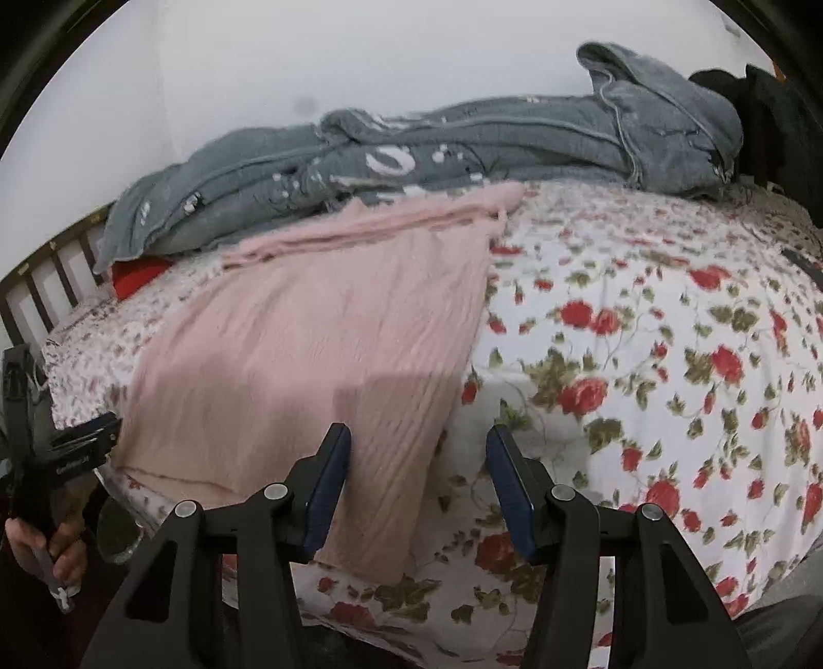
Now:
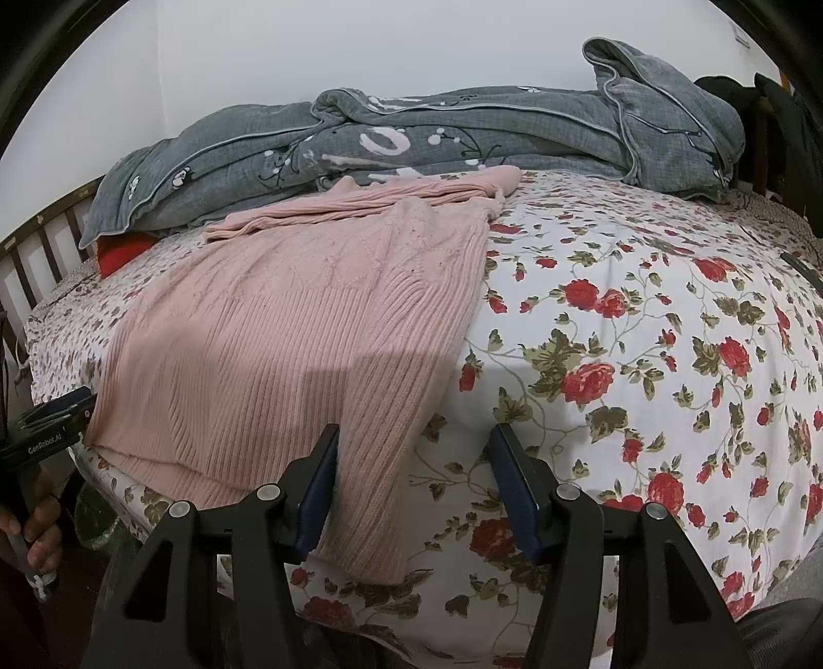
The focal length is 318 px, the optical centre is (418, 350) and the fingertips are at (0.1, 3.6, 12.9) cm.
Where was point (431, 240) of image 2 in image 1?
[435, 268]
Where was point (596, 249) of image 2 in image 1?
[592, 269]
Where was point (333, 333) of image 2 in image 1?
[347, 358]
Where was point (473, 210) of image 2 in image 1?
[475, 236]
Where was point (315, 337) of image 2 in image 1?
[331, 362]
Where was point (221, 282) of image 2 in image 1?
[242, 311]
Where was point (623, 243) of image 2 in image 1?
[618, 259]
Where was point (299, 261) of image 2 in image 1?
[313, 289]
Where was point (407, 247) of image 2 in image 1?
[414, 276]
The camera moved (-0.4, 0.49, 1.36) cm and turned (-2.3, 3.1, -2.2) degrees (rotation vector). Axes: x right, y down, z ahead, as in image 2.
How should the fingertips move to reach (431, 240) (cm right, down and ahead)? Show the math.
In image 1: (435, 268)
Lens distortion: too large to triangulate
Depth by eye ≈ 16.1 cm
Right of the camera ≈ 0.7 cm
Down from the camera ≈ -5.8 cm
From the fingertips = (right, down, depth) - fingertips = (0.7, -5.8, 16.1) - (0.1, 3.6, 12.9) = (0.6, -9.4, 3.2) cm
Is that point where the fingertips would close? no
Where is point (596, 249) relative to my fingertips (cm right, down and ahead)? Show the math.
In image 1: (592, 269)
Lens distortion: too large to triangulate
Depth by eye ≈ 14.9 cm
Right of the camera ≈ 9.8 cm
Down from the camera ≈ -5.5 cm
From the fingertips = (right, down, depth) - fingertips = (9.8, -5.5, 14.9) - (0.1, 3.6, 12.9) = (9.7, -9.1, 2.0) cm
Is that point where the fingertips would close? no
